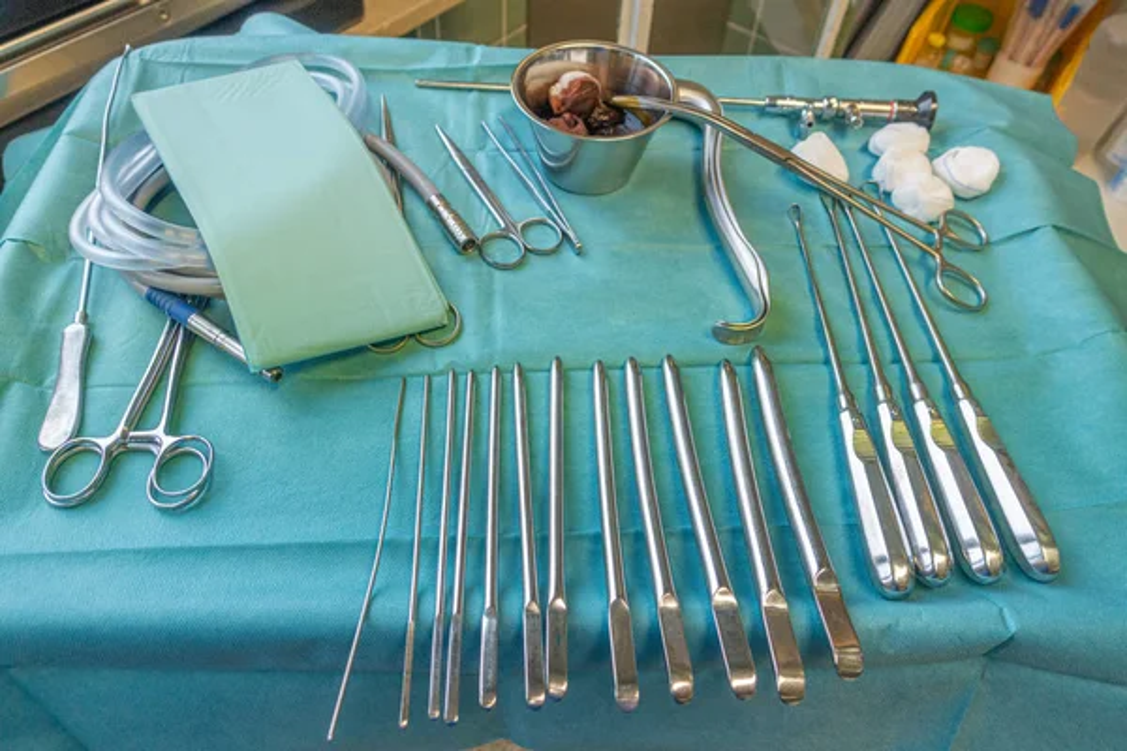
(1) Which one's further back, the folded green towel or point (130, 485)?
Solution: The folded green towel.
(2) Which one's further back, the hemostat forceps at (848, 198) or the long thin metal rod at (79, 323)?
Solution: The hemostat forceps.
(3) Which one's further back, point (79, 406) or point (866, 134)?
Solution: Point (866, 134).
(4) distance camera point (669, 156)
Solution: 60.2 cm.
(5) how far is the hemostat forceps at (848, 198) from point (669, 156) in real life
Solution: 13.2 cm.
